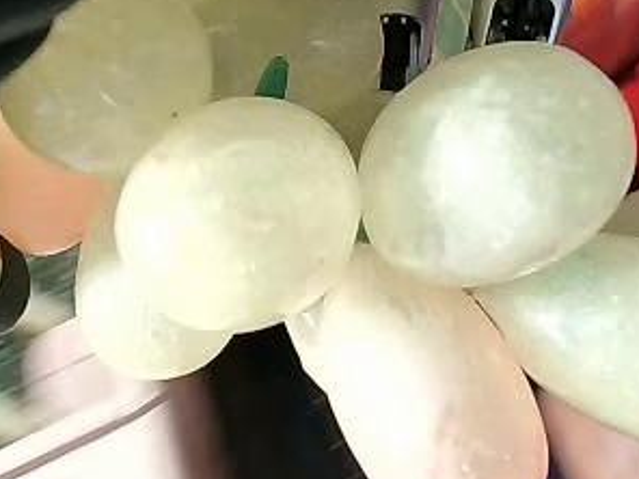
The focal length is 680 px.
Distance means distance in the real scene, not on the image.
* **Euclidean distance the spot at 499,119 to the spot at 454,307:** 0.029 m
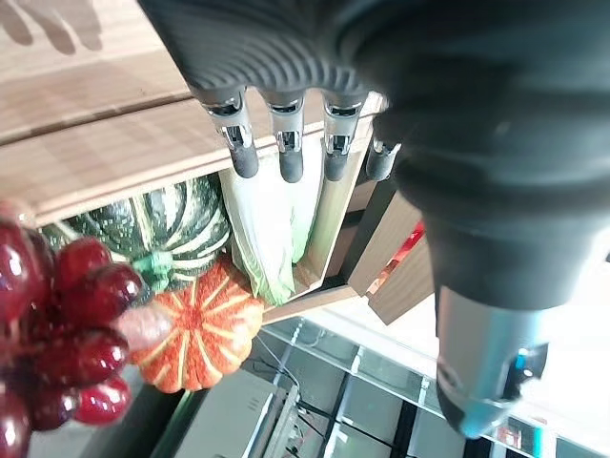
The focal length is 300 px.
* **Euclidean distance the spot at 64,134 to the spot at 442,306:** 0.270 m
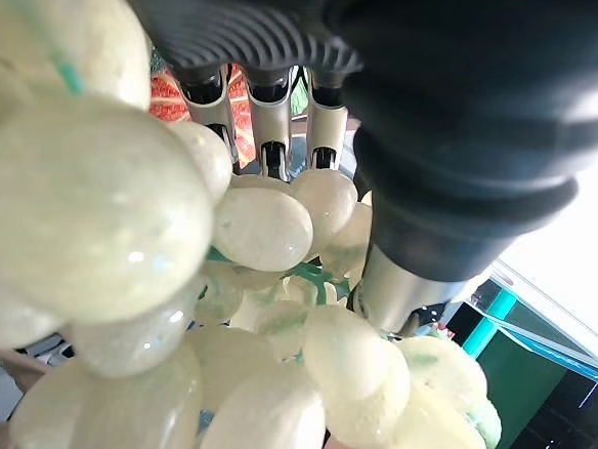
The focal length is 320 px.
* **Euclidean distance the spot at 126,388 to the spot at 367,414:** 0.057 m
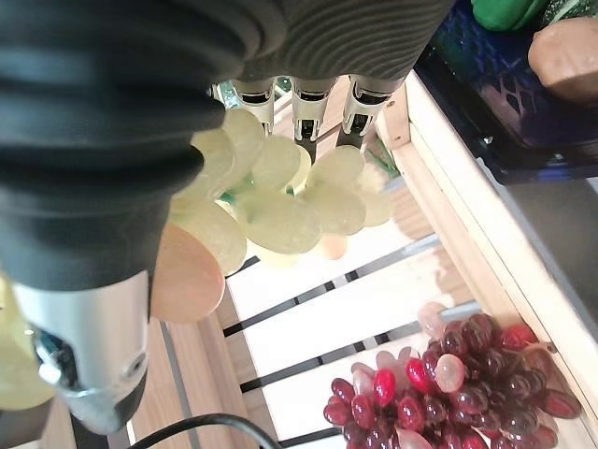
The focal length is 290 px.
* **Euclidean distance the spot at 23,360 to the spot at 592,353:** 0.299 m
